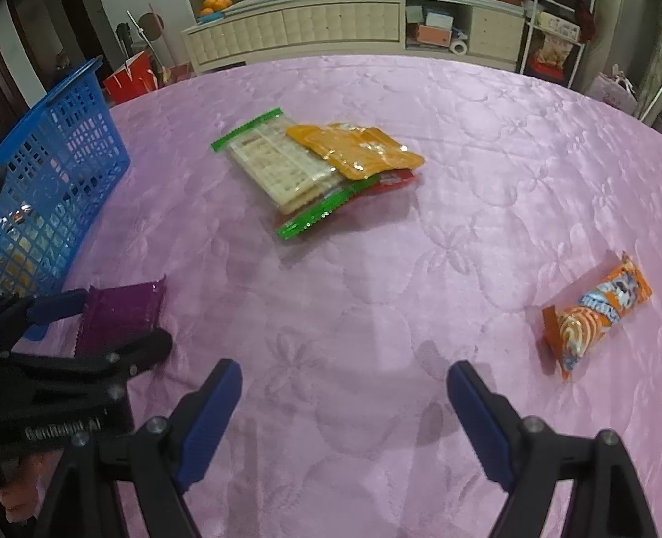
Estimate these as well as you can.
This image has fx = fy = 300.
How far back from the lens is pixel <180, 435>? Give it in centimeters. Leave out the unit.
6.4

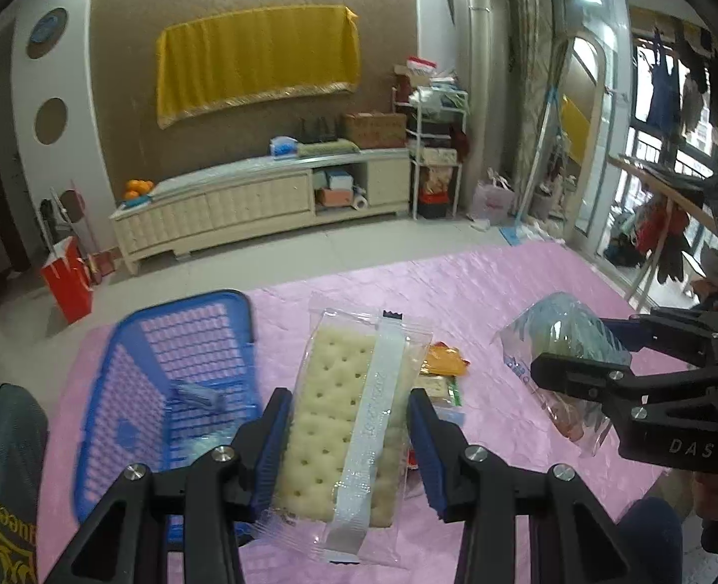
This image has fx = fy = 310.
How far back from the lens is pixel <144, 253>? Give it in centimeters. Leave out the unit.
137.1

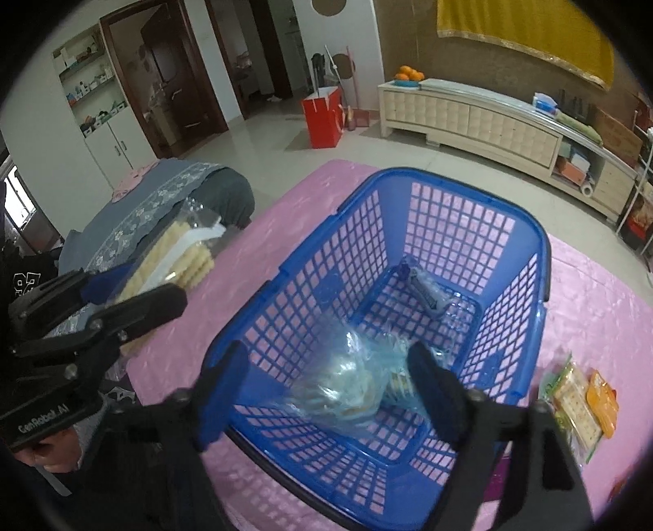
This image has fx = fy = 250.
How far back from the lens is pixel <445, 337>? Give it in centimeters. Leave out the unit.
24.1

